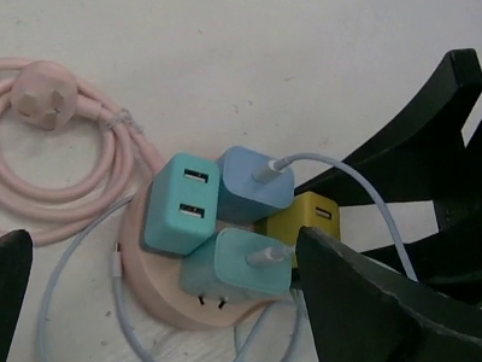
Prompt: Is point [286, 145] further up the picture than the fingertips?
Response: yes

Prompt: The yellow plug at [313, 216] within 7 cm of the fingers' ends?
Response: no

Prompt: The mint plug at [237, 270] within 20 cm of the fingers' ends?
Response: yes

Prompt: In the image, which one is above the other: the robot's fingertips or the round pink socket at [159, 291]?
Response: the robot's fingertips

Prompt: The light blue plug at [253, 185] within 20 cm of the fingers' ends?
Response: yes

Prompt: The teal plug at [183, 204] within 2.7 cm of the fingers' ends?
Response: no

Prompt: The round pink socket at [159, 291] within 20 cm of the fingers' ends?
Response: yes

